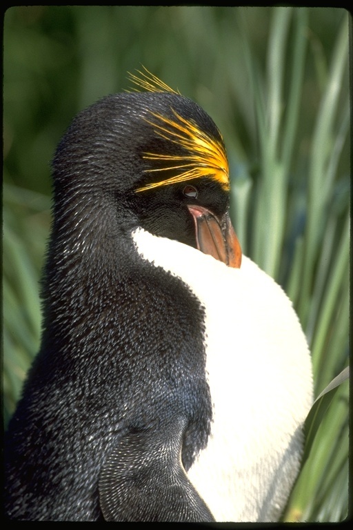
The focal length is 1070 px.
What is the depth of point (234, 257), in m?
0.888
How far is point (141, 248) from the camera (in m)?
0.840
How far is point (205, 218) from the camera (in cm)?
87.0
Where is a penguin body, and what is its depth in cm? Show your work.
Pixel: (153, 337)
Edge pixels: (139, 95), (163, 519)
Size in pixels = sqrt((163 - 139)^2 + (519 - 95)^2) = 425 px
Real size ≈ 33.0 cm
Depth = focal length * real size / size in pixels = 1070 * 33.0 / 425 = 83.1 cm
